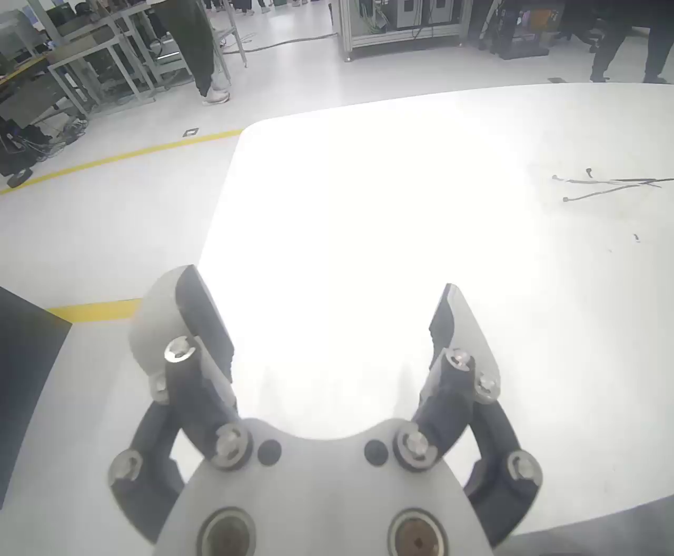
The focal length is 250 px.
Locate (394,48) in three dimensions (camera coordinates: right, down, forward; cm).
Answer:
(70.9, -241.4, 251.4)

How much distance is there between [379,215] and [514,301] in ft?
0.54

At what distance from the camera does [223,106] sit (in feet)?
7.50

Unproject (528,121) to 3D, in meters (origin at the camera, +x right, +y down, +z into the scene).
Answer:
(0.320, -0.247, 0.375)

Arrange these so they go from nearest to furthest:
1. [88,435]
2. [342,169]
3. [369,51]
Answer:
[342,169] < [88,435] < [369,51]

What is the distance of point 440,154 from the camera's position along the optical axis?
0.36m

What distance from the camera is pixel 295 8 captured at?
14.334 ft

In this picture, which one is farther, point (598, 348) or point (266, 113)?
point (266, 113)

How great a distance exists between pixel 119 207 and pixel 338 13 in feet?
8.60

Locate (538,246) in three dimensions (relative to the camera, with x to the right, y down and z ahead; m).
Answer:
(0.219, -0.033, 0.250)

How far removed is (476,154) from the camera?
0.35 meters

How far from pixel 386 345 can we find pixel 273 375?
0.10m

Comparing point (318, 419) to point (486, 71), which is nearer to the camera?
point (318, 419)

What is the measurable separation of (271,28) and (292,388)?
536.1 cm

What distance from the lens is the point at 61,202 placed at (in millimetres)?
1823

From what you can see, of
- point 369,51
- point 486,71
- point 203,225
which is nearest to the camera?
point 203,225

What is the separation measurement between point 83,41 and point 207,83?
141.3cm

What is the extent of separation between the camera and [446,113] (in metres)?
0.42

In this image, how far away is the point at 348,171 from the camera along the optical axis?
362 millimetres

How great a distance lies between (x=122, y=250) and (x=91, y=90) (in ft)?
10.04

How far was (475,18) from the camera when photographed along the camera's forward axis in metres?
2.21

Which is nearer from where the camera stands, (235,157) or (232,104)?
(235,157)

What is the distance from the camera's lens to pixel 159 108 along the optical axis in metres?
2.52
